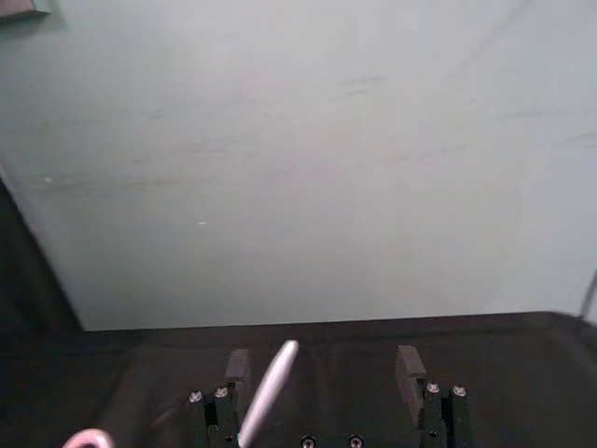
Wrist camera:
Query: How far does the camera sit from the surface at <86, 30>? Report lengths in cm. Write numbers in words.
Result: sixty-seven centimetres
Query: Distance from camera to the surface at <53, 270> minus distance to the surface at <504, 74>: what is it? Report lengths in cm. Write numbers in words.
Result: twenty-seven centimetres
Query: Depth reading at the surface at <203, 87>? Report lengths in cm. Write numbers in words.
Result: sixty-nine centimetres
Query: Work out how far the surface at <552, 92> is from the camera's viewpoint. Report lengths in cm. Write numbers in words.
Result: sixty-four centimetres
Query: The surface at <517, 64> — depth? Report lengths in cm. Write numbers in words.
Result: sixty-two centimetres
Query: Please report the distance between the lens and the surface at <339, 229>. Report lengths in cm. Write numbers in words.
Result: seventy-nine centimetres
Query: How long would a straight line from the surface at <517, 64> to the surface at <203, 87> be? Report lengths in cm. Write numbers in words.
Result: fifty-six centimetres
